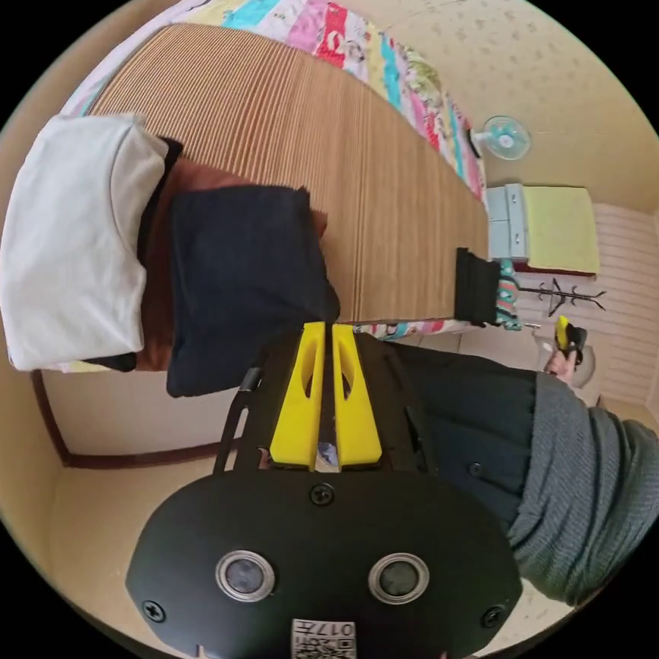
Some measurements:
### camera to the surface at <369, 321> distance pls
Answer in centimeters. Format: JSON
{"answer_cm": 64.0}

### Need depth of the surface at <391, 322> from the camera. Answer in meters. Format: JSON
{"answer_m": 0.718}

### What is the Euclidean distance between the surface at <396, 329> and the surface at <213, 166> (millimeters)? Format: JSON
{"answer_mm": 722}

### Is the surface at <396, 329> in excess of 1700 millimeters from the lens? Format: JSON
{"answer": false}

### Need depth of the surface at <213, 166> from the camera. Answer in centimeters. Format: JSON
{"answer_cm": 31.6}

